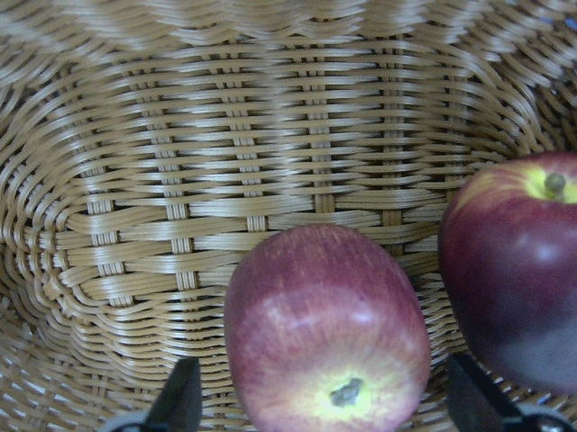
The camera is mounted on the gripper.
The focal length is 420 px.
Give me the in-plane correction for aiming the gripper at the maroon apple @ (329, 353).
right by 0.0 inches; up by 0.7 inches
